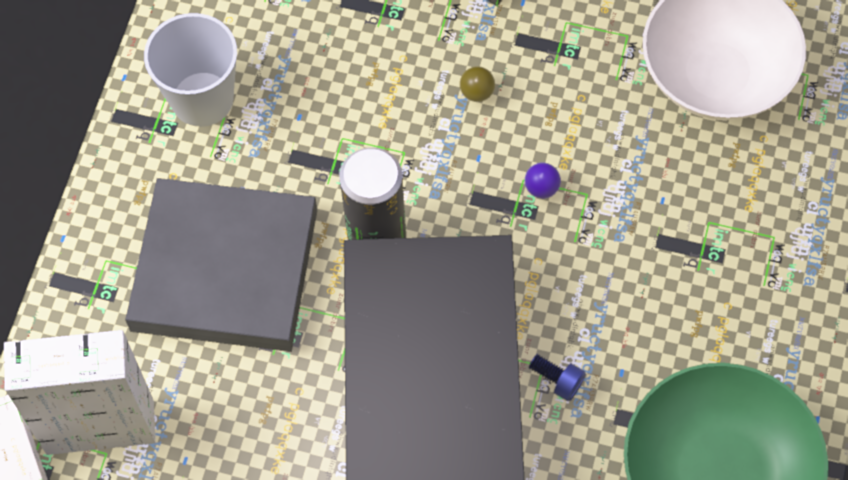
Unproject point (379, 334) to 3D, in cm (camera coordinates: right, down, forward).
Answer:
(-3.8, 8.0, 159.6)

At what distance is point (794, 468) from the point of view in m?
1.591

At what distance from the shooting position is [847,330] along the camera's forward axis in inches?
65.17

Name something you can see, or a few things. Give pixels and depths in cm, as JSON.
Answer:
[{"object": "box", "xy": [80, 392], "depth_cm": 149.5}]

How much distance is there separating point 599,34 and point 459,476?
1.567 feet

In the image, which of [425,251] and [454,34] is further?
[454,34]

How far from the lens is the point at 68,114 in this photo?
2.449 metres

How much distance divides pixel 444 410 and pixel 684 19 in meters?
0.462

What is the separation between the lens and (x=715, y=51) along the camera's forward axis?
1770 mm

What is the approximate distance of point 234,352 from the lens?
65.26 inches

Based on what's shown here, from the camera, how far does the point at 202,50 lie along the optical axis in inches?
68.61

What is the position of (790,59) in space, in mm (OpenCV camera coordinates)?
(338, -166, 1736)

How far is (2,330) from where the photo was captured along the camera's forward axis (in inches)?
91.54

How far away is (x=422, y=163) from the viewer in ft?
5.681

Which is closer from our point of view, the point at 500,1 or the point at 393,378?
the point at 393,378

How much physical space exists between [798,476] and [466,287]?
322mm

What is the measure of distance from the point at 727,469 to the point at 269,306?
41.8 centimetres

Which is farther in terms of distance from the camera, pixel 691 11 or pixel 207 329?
pixel 691 11
